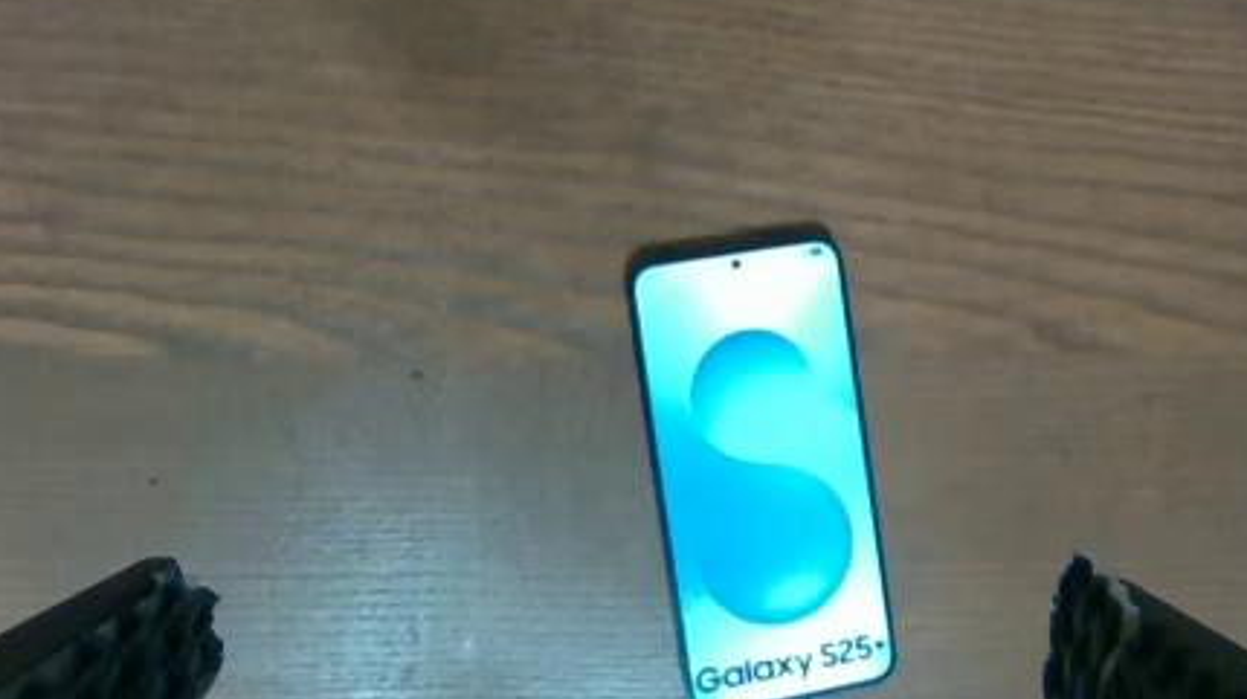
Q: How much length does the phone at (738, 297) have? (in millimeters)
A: That's around 159 mm.
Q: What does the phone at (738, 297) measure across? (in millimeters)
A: I'd put it at 73 mm.
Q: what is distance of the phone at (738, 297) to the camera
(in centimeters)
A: Somewhere near 31.9 cm.
